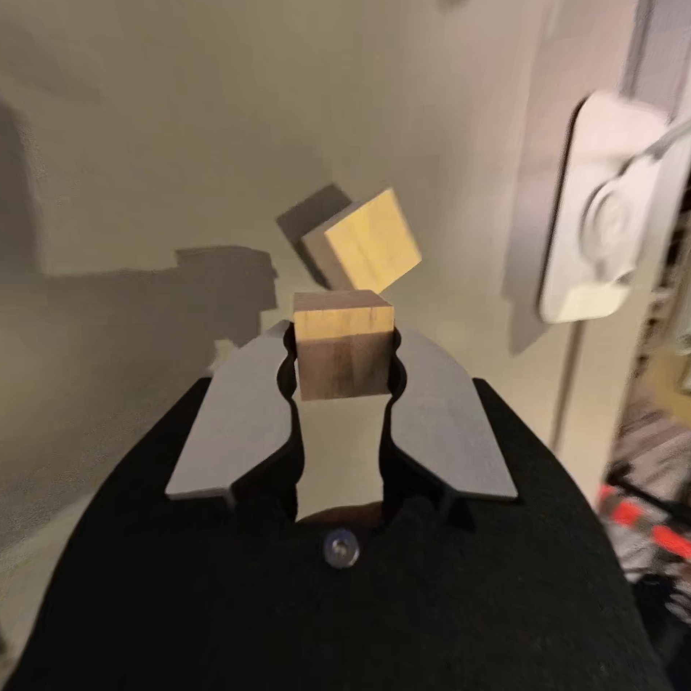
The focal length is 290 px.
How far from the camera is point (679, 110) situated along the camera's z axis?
352 millimetres

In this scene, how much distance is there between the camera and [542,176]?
0.291 m

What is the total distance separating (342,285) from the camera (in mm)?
201

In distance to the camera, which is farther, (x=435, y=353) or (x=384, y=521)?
(x=384, y=521)

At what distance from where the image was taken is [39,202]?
15.3 cm

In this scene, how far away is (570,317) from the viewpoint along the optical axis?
0.362m

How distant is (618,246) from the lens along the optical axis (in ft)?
1.179

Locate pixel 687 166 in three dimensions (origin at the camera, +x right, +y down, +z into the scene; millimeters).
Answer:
(451, -236, 388)

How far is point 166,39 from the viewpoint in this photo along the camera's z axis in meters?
0.157

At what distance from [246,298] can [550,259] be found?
322 mm

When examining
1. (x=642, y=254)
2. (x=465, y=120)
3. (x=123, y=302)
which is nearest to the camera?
(x=123, y=302)

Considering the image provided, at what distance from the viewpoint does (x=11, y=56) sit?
137 millimetres

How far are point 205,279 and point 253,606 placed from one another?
190mm

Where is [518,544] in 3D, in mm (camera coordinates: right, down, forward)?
(32, 36, 54)

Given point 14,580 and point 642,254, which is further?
point 642,254

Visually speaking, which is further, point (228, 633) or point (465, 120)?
point (465, 120)

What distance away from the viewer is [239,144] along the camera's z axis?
0.183 metres

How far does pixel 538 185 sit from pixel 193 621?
0.384 metres

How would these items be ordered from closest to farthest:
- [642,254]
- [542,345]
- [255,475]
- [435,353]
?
[255,475] < [435,353] < [542,345] < [642,254]

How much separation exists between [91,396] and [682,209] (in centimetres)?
213.7

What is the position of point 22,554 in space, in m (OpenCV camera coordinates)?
(-0.210, 0.136, 0.189)

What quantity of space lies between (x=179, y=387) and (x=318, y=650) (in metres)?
0.200

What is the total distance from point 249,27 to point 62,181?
0.137 metres
